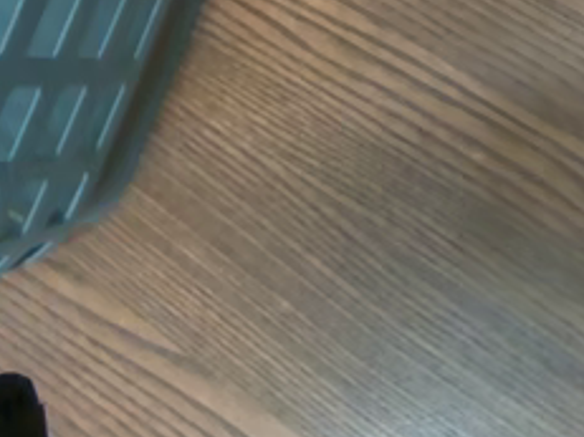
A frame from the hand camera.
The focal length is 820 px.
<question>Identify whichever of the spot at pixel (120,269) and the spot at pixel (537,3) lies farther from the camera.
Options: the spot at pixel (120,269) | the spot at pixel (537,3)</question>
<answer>the spot at pixel (120,269)</answer>
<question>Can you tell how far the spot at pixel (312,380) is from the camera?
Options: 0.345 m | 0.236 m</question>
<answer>0.345 m</answer>
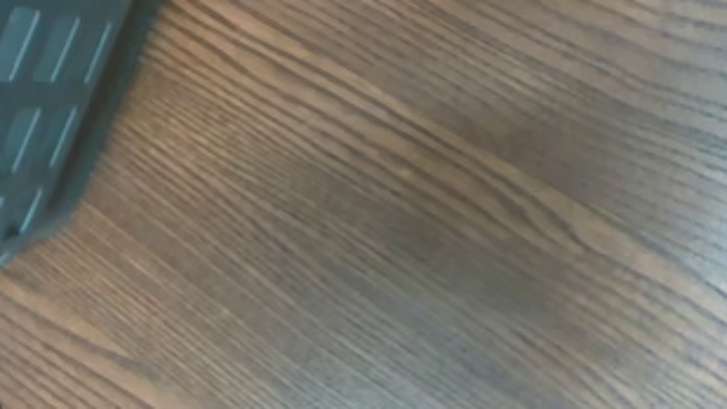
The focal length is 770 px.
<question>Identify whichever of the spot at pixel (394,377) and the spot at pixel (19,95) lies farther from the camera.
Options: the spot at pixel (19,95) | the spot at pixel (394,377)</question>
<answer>the spot at pixel (394,377)</answer>
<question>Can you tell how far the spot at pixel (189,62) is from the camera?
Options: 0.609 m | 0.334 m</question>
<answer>0.334 m</answer>
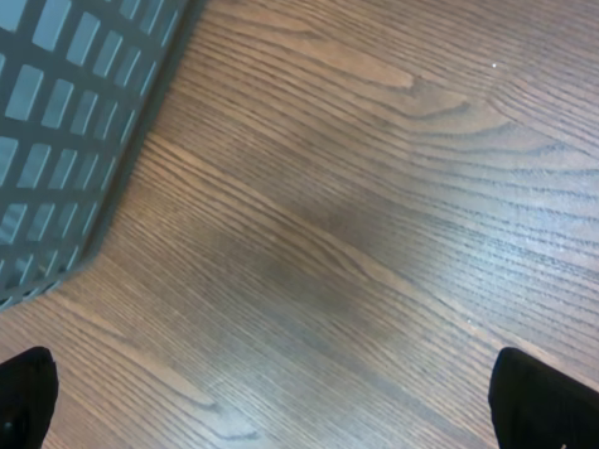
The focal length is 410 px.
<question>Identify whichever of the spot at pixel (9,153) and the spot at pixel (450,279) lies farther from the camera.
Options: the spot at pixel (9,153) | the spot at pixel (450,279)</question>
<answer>the spot at pixel (450,279)</answer>
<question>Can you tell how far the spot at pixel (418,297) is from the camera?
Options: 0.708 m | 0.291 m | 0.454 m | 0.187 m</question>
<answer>0.291 m</answer>
